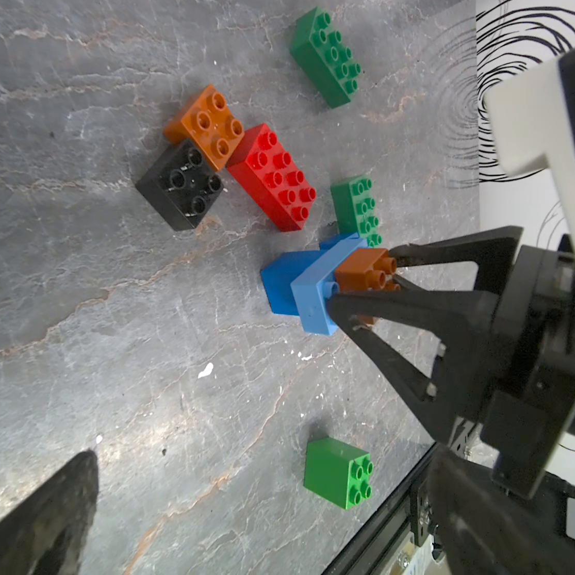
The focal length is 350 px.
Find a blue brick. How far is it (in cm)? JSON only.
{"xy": [314, 285], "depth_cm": 19.3}
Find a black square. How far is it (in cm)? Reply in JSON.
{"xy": [180, 184], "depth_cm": 17.0}
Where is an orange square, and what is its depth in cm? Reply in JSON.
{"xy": [204, 122], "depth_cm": 18.2}
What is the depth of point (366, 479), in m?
0.265
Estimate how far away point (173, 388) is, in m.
0.191
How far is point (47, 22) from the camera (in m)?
0.149
